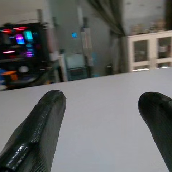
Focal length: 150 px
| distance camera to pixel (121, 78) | 812 mm |
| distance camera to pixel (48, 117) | 70 mm |
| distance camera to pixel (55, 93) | 93 mm |
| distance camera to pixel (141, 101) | 102 mm |
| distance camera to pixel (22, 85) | 944 mm |
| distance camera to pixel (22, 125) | 65 mm |
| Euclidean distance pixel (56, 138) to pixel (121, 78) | 761 mm |
